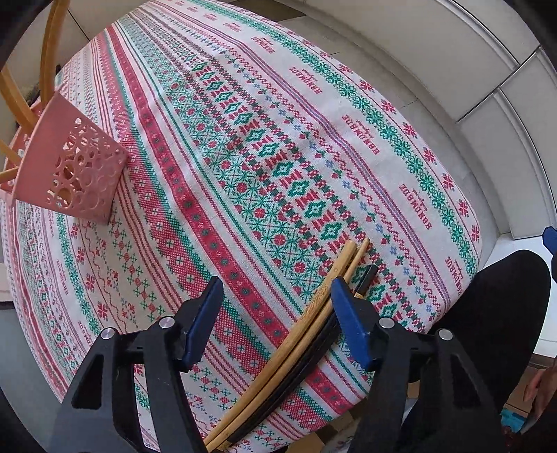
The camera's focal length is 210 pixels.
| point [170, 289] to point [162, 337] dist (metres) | 0.079 |
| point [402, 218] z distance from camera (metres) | 0.140 |
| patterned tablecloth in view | Yes. |
